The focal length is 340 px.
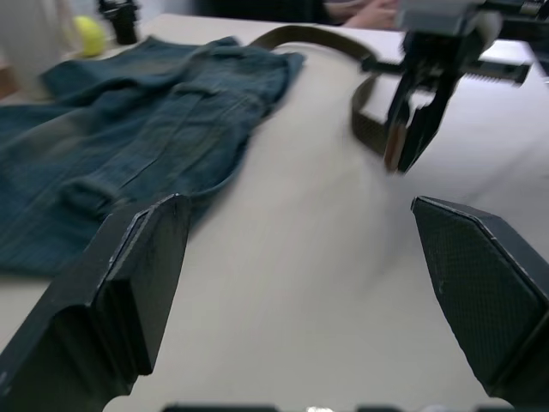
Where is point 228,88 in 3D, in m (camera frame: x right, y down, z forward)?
(-0.056, -0.148, 0.425)

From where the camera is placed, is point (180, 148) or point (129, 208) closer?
point (129, 208)

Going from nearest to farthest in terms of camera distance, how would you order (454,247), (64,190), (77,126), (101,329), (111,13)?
1. (101,329)
2. (454,247)
3. (64,190)
4. (77,126)
5. (111,13)

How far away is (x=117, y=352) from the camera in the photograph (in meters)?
0.061

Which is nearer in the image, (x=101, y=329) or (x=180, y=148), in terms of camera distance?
(x=101, y=329)

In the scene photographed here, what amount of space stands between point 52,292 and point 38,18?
1.741 ft

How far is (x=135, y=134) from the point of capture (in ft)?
1.179

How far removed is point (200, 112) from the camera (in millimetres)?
374

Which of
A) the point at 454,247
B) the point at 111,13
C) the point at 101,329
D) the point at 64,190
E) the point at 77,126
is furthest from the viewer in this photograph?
the point at 111,13

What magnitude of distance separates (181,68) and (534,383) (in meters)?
0.526

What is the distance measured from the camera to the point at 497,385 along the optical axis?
66 mm

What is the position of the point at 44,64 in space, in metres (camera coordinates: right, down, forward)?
(-0.313, -0.193, 0.456)

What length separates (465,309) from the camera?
0.245 feet

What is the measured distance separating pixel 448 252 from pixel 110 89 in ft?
1.544

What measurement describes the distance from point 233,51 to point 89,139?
28.3 cm

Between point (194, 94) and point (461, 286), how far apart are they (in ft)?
1.257

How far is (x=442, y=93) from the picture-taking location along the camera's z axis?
0.797ft

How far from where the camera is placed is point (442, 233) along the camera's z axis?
0.085 meters

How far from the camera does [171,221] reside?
8.2cm

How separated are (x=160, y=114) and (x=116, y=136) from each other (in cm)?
5.5

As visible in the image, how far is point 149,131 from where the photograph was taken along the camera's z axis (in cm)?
35.4

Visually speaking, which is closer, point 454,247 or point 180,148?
point 454,247

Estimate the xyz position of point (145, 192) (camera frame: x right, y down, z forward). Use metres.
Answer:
(-0.107, -0.011, 0.281)
